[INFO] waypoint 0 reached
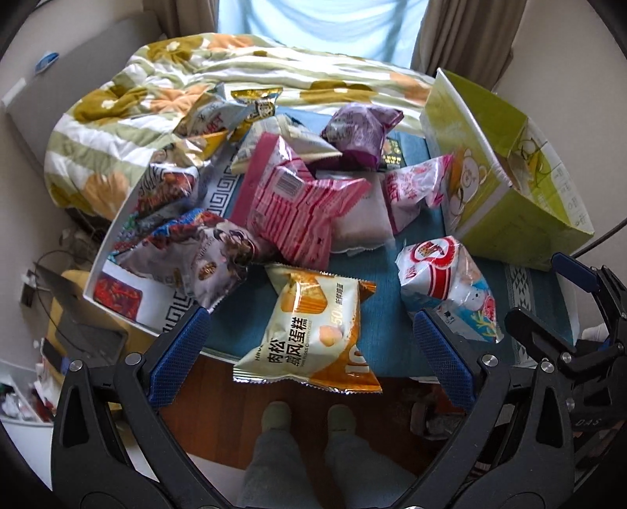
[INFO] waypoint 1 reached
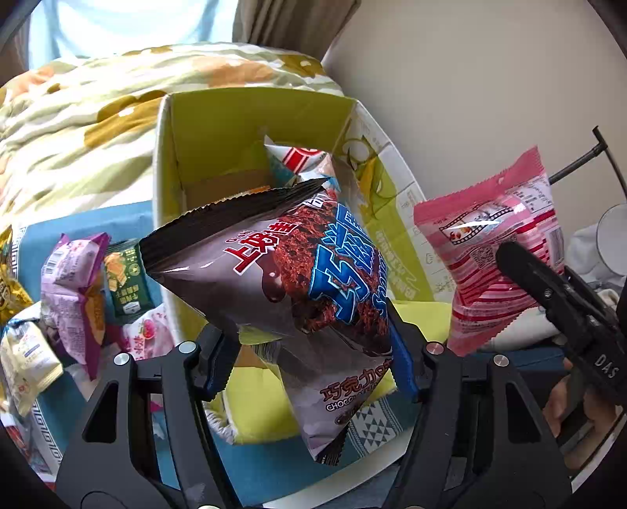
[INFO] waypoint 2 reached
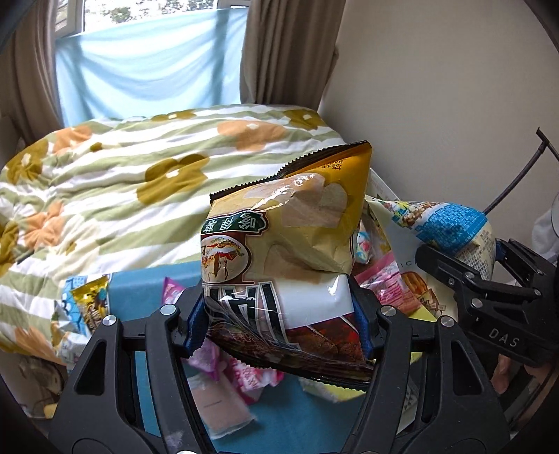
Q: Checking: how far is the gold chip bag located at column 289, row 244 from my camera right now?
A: I'd estimate 8.9 cm.
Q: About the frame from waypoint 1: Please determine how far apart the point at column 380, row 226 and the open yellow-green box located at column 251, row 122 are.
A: My estimate is 22.3 cm.
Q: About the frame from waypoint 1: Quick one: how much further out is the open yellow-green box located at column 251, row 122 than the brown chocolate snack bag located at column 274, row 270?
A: The gap is 20.0 cm.
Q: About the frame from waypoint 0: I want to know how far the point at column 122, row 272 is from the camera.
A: That's 22.1 cm.
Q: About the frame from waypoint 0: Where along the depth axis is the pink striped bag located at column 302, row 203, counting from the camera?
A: Close to 21.3 cm.
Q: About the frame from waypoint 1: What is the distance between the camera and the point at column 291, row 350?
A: 8.8 cm, roughly.
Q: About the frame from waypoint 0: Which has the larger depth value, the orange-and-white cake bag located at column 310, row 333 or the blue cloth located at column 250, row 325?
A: I'd go with the blue cloth.
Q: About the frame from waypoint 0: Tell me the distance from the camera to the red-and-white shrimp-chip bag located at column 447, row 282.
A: Somewhere near 17.8 cm.
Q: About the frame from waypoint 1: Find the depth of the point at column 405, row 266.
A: I'd say 29.6 cm.
